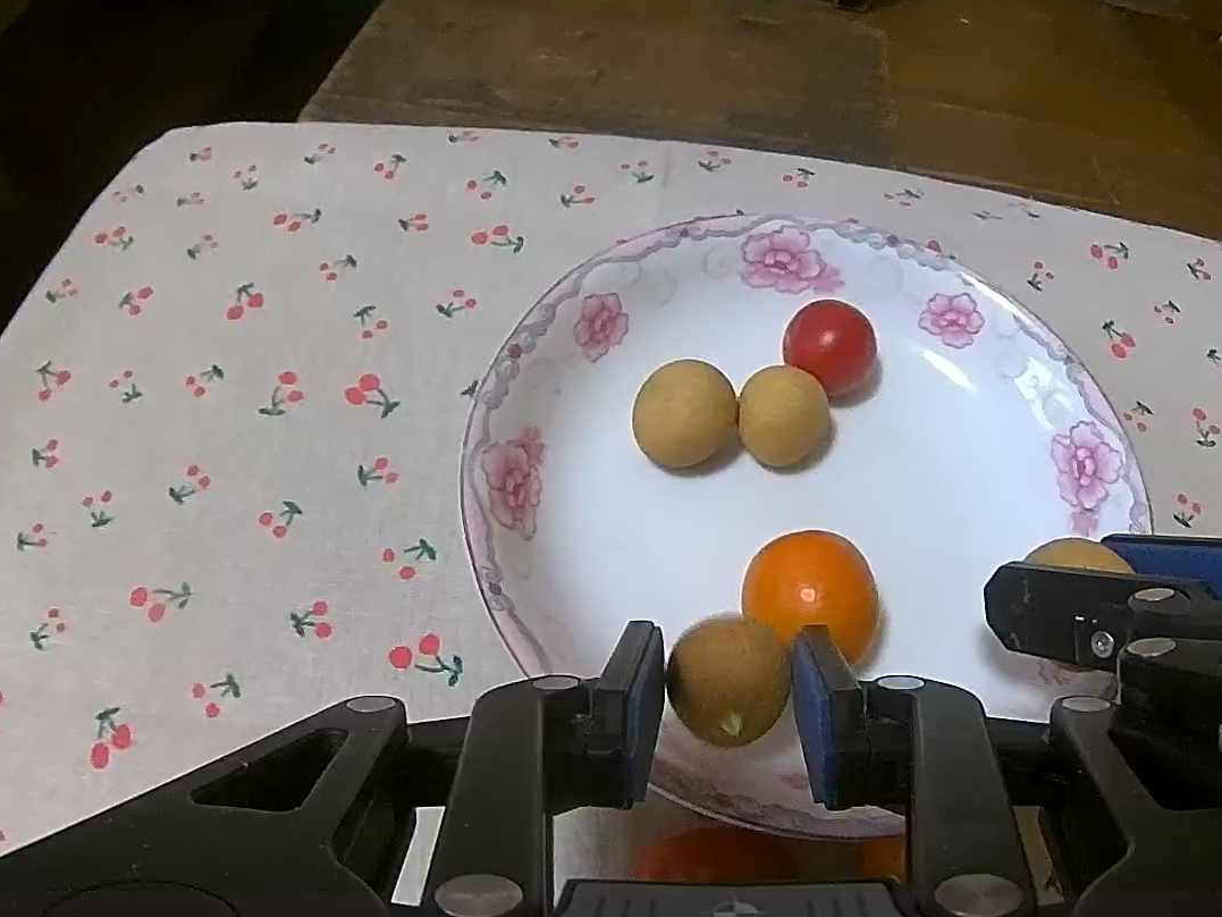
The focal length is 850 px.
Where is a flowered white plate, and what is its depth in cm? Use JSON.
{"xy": [985, 448], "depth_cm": 25.6}
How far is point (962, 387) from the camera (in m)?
0.27
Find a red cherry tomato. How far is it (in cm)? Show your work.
Pixel: (827, 342)
Edges: (794, 316), (870, 373)
Size in the image = sqrt((870 - 794)**2 + (373 - 316)**2) = 95 px
Physical size ~ 2.8 cm
Depth = focal length * physical size / size in the image = 850 * 2.8 / 95 = 25.1 cm
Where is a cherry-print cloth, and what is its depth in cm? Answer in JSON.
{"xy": [178, 526], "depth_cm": 20.7}
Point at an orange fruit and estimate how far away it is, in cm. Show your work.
Pixel: (808, 577)
Edges: (748, 569), (879, 609)
Size in the image = sqrt((879 - 748)**2 + (609 - 569)**2) = 137 px
Physical size ~ 3.3 cm
Depth = focal length * physical size / size in the image = 850 * 3.3 / 137 = 20.5 cm
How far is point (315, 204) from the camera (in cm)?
28.6
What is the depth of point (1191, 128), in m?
0.95
